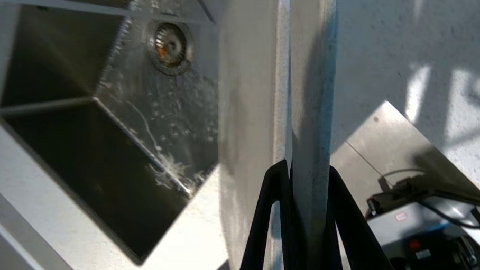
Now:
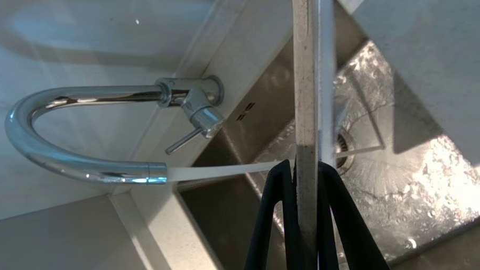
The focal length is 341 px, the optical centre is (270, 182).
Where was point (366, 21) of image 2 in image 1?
out of view
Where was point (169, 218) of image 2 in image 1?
[2, 153]
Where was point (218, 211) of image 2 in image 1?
[64, 140]
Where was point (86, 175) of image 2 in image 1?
out of view
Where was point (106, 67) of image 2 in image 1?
out of view
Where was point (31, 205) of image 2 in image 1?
out of view
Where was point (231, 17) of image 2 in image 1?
out of view
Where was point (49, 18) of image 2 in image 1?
out of view
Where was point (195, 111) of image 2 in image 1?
out of view
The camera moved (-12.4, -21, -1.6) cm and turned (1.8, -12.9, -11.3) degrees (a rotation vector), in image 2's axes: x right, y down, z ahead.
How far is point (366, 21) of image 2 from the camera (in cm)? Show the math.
Same point in image 1: out of view, so can't triangulate
Depth by eye ~ 42.7 cm
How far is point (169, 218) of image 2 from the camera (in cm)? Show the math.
Same point in image 1: (2, 153)
Lens distortion: small
Corrected for the turn = (2, 153) rotated by (-1.8, 12.9, 11.3) degrees = (117, 129)
Shift in y = 129 - 218 = -89 px
Pixels from centre = 129 - 182 = -53 px
Depth = (focal length * move down - pixels from centre * move ahead) / shift = (341 * (-21) - (-53) * (-1.6)) / (-89) = (-7161 - 84.8) / (-89) = -7245.8 / (-89) = 81.4 cm
